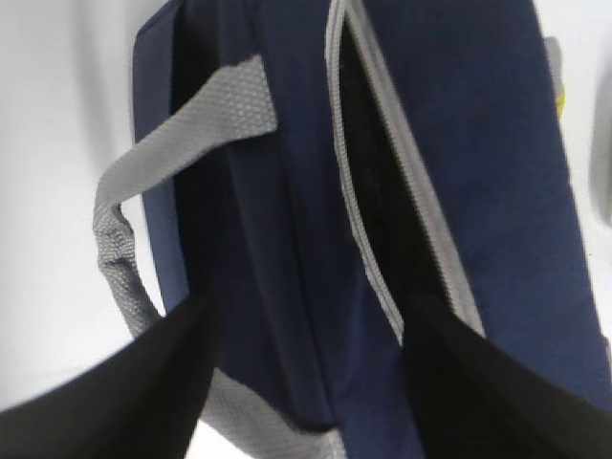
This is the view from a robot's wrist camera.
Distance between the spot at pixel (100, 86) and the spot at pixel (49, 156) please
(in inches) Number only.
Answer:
2.3
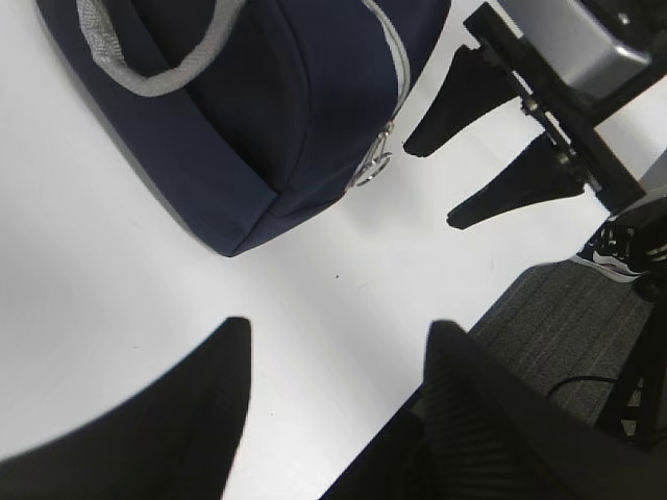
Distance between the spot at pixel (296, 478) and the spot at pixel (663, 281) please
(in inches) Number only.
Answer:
47.8
